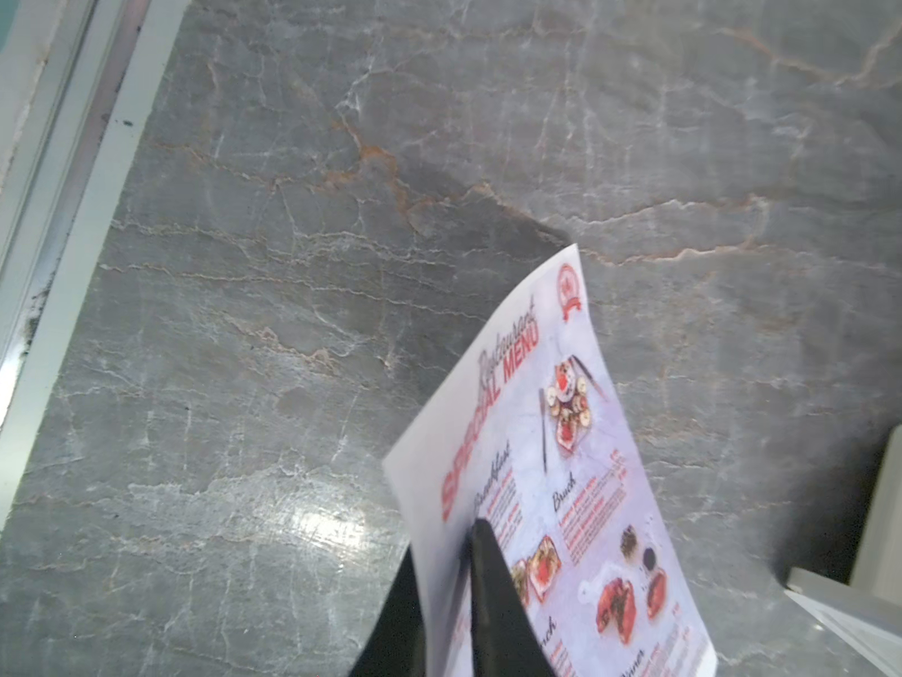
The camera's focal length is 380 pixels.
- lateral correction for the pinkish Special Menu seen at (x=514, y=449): Right.
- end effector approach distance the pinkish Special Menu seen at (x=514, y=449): 4 centimetres.
